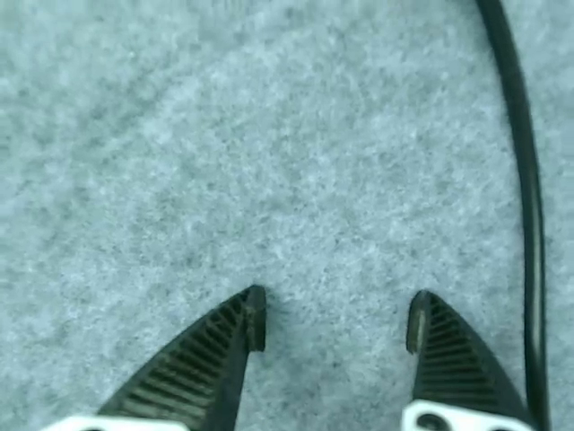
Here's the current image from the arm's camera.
Determine whether the surface at (x=440, y=17) is positioned at a distance of less than 40 mm from the camera. Answer in JSON.
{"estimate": false}
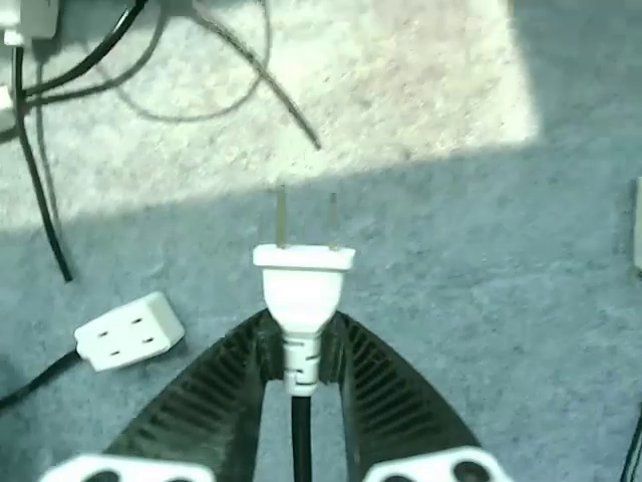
Determine whether the white two-prong plug at (x=300, y=287) is positioned at a distance of less than 90 mm from the camera. Answer in JSON.
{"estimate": false}
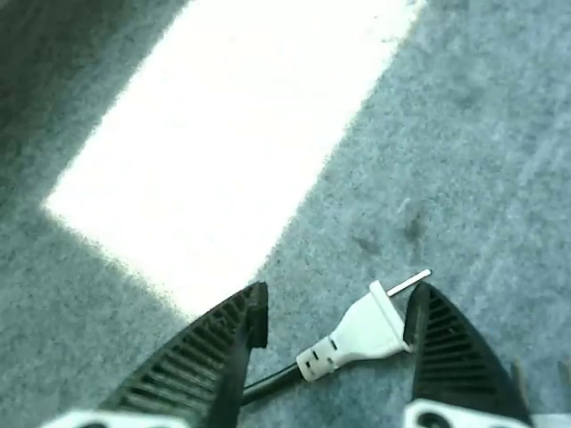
Determine whether the surface at (x=107, y=253) is positioned at a distance of less than 300 mm from the camera. Answer in JSON.
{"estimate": true}
